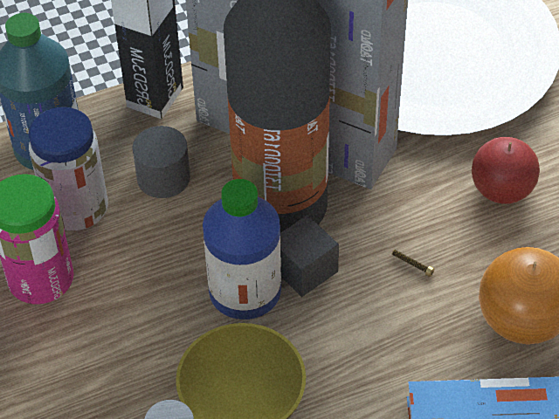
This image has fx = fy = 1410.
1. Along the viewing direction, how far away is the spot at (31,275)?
123 cm
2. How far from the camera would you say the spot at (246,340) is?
123 cm
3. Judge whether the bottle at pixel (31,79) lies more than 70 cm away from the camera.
yes
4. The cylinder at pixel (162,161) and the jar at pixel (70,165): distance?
10 cm
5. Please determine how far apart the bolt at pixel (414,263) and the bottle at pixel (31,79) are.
38 cm
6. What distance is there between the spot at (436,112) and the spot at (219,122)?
21 cm
